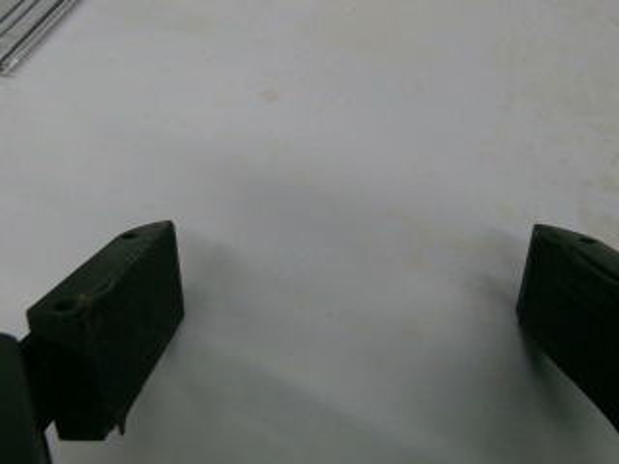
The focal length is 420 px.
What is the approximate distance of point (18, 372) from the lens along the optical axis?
2.17 inches

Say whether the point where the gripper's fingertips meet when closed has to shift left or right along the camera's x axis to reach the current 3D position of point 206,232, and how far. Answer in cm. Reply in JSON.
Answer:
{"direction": "left", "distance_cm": 3.9}

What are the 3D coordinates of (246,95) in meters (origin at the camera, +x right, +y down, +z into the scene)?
(-0.020, -0.044, 0.136)

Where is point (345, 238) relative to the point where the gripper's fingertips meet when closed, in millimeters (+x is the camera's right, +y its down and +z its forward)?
(-1, -5, 1)

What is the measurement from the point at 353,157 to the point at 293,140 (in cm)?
1.9

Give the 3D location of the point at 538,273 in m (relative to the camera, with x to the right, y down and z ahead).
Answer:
(0.047, 0.008, 0.084)

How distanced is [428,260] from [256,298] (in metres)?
0.046

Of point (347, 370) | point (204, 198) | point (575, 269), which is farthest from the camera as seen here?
point (204, 198)

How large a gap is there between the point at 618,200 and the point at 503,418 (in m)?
0.073

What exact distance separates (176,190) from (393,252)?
6.3 centimetres

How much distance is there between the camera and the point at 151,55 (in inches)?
5.68

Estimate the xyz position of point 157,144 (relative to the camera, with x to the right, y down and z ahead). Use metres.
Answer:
(-0.046, -0.027, 0.127)

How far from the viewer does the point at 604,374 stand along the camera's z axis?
0.226 ft

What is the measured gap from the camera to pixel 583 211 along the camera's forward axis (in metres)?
0.113

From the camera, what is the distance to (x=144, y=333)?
76 millimetres

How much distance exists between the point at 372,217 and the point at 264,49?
0.075 metres

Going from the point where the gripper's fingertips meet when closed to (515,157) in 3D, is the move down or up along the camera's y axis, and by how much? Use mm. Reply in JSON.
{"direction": "up", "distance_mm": 29}

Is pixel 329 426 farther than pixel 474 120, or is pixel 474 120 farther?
pixel 474 120

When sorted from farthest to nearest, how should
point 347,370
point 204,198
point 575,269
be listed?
1. point 204,198
2. point 347,370
3. point 575,269

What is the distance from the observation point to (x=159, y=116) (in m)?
0.132

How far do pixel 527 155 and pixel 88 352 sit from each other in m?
0.124

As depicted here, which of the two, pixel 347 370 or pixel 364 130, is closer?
pixel 347 370

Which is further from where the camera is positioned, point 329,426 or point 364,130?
point 364,130

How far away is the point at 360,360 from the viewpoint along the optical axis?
99 mm

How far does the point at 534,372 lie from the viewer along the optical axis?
0.280 ft

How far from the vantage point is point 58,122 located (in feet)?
0.428

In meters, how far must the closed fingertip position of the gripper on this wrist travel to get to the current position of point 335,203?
0.016
